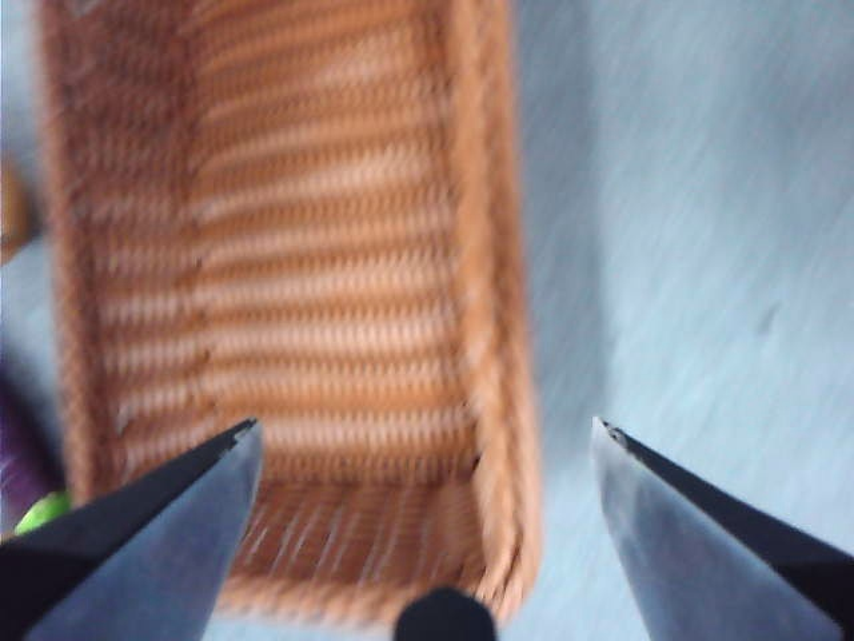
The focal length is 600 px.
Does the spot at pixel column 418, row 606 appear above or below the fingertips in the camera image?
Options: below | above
below
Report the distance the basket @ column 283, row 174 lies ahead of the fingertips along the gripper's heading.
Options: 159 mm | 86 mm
159 mm
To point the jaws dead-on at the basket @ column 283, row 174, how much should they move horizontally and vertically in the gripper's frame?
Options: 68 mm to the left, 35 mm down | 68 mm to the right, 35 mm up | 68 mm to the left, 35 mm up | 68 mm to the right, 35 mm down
68 mm to the left, 35 mm up
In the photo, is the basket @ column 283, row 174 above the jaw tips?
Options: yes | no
yes
